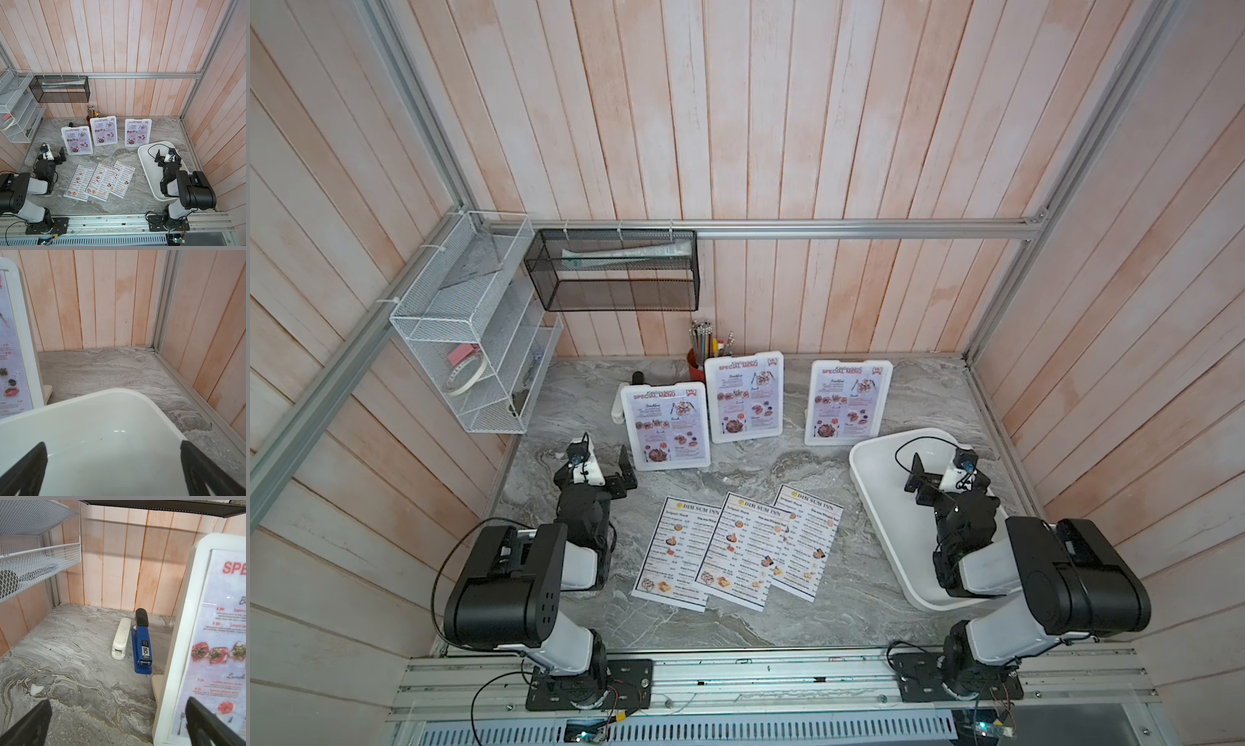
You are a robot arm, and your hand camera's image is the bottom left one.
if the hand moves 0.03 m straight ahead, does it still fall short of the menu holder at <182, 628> Yes.
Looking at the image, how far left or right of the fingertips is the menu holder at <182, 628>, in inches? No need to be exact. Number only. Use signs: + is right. 2
